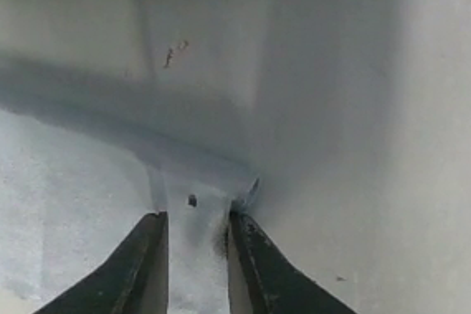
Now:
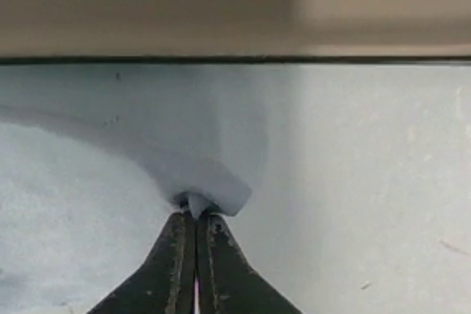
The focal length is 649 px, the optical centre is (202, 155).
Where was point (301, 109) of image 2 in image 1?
[445, 17]
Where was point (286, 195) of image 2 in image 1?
[418, 145]
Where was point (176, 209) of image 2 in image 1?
moved
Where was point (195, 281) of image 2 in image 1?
on the gripper
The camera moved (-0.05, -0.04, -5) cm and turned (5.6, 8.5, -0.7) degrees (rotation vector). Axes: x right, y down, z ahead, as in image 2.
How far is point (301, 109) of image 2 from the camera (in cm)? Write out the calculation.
Match in image 1: (445, 17)
Lens distortion: small
With the camera's turn undone = (445, 17) rotated by (-5.6, -8.5, 0.7) degrees = (339, 89)
Disparity in x = 339 − 301 = 38 px
Pixels from centre = 339 − 202 = 137 px
Depth = (focal length × move right − pixels from centre × move ahead) ÷ disparity = (649 × (-0.05) − 137 × (-5)) ÷ 38 = (-32.45 − (-685)) ÷ 38 = 652.55 ÷ 38 = 17.2 cm
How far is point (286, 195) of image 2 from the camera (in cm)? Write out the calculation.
Match in image 1: (418, 145)
Lens distortion: small
With the camera's turn undone = (418, 145) rotated by (-5.6, -8.5, 0.7) degrees = (316, 210)
Disparity in x = 316 − 286 = 30 px
Pixels from centre = 316 − 202 = 114 px
Depth = (focal length × move right − pixels from centre × move ahead) ÷ disparity = (649 × (-0.05) − 114 × (-5)) ÷ 30 = (-32.45 − (-570)) ÷ 30 = 537.55 ÷ 30 = 17.9 cm
